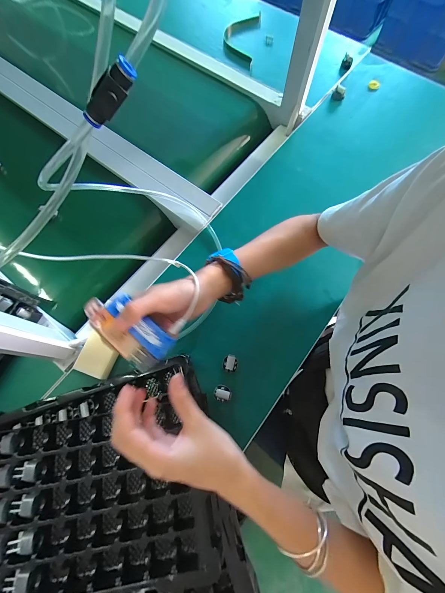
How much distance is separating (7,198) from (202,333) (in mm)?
586

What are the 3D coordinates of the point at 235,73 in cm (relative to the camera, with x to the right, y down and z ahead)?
(3.3, -57.6, 66.2)

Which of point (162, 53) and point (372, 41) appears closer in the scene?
point (162, 53)

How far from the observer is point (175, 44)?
70.4 cm

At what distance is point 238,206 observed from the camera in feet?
1.80

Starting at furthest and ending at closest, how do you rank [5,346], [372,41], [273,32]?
[372,41] > [273,32] > [5,346]

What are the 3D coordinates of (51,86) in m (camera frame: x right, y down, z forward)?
(-0.851, -1.041, 1.275)

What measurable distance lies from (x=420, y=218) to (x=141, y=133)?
811 mm

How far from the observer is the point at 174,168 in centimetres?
88.9

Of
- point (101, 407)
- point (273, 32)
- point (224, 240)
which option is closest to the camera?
point (101, 407)

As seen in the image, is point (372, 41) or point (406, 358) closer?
point (406, 358)

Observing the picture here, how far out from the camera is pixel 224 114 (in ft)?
2.20

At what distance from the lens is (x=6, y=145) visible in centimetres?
57.1

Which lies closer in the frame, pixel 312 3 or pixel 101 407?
pixel 101 407

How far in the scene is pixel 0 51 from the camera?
3.581ft

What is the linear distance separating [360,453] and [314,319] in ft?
0.77

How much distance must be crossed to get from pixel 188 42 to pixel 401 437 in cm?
97.9

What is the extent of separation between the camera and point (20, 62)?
1.15m

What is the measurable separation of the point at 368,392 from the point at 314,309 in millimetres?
211

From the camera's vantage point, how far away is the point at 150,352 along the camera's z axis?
0.860ft

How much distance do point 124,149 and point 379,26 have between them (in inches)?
79.95

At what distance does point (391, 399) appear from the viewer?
0.23 meters

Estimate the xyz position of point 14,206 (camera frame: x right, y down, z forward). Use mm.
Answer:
(-504, -219, 621)
